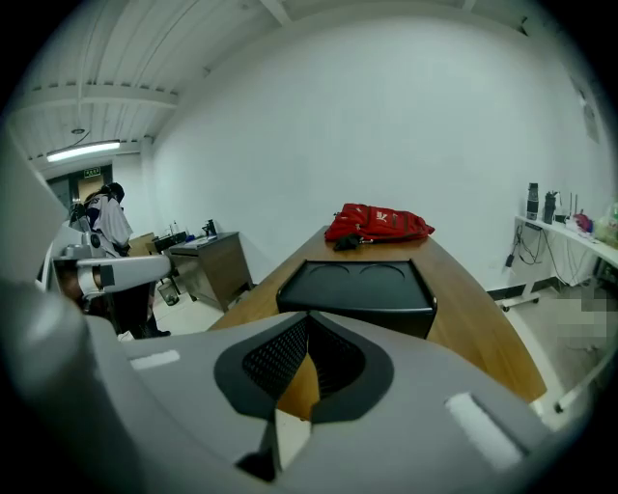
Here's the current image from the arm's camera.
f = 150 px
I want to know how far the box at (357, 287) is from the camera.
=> about 0.234 m
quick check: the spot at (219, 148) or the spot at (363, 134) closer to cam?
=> the spot at (363, 134)
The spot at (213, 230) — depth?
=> about 1.515 m
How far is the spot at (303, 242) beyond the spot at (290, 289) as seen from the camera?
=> about 0.921 m
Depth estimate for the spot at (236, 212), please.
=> about 1.332 m
